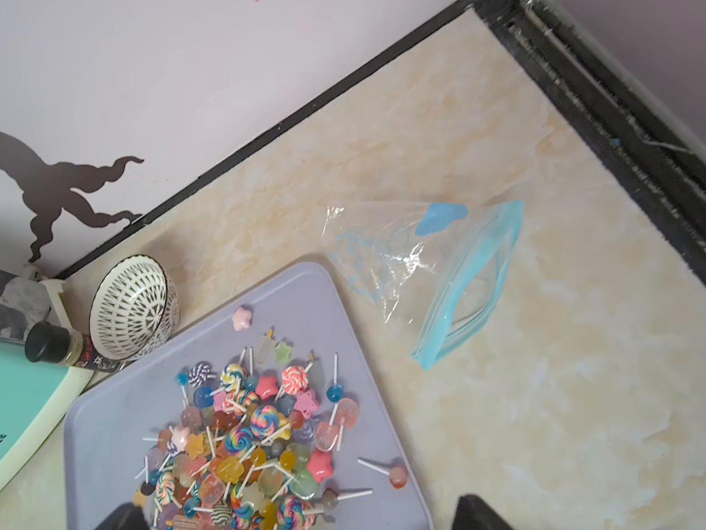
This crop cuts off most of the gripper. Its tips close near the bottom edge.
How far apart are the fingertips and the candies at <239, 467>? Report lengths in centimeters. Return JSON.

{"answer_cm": 28.1}

